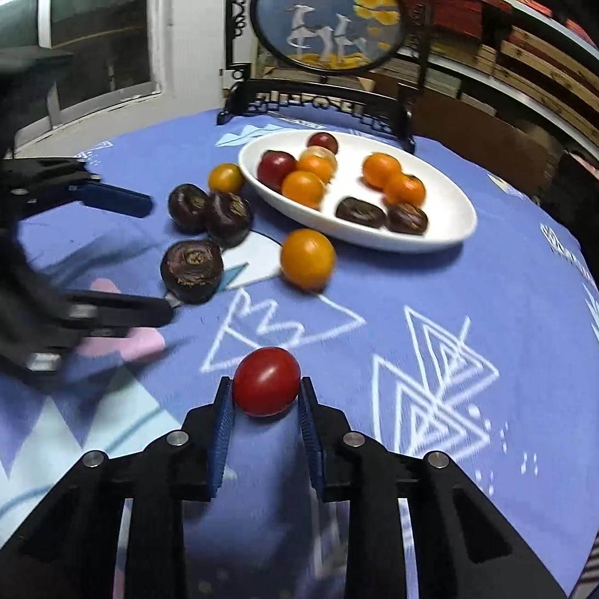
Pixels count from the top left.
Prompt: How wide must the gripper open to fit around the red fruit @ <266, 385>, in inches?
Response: 1.1 inches

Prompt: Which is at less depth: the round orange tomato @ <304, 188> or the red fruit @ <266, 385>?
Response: the red fruit

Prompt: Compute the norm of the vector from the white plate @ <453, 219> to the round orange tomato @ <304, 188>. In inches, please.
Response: 6.5 inches

